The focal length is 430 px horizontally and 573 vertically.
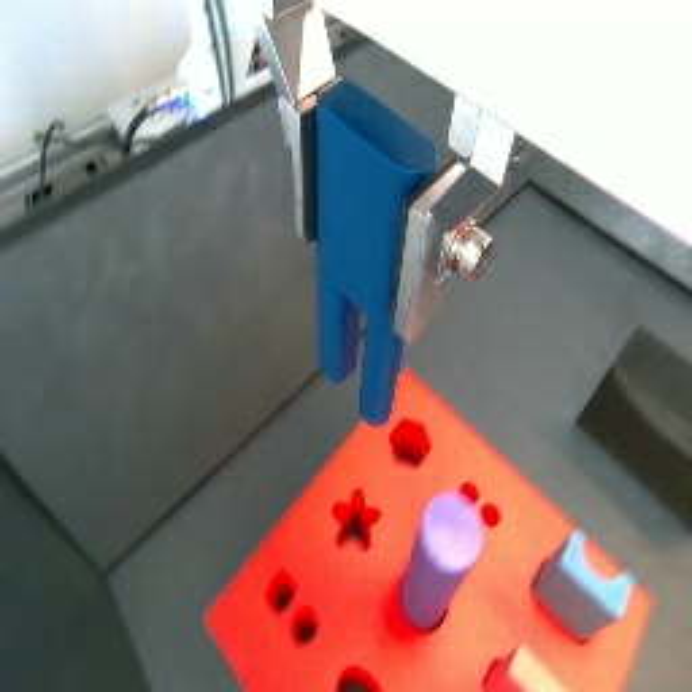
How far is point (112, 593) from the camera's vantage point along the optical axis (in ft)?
1.162

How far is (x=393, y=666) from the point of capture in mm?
286

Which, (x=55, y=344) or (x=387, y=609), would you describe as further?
(x=55, y=344)

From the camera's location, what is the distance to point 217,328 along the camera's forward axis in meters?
0.401

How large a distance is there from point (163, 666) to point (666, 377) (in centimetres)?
51.3

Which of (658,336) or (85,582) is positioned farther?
(658,336)

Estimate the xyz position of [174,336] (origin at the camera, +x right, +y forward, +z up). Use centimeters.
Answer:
(-14.8, 38.2, 0.8)

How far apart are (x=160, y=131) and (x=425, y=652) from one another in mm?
616

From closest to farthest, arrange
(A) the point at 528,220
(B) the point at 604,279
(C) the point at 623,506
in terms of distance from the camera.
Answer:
(C) the point at 623,506, (B) the point at 604,279, (A) the point at 528,220

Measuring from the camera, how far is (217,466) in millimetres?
407

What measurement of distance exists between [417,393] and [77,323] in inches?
11.56

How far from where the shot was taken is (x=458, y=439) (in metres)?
0.367

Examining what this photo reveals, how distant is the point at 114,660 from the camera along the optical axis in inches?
12.11

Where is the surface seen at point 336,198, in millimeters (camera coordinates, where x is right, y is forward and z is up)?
(0, 135, 36)

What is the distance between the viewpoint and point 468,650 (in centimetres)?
29.0

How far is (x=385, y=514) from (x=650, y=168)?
0.298 metres

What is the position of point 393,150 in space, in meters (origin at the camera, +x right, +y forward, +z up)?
(0.015, 0.115, 0.040)

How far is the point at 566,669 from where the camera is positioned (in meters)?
0.285

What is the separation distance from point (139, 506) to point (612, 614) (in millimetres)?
363

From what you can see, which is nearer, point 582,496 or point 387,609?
point 387,609

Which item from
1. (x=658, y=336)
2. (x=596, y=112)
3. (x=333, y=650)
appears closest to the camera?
(x=596, y=112)

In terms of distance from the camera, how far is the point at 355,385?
1.491 feet

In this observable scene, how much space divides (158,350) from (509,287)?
0.403 meters
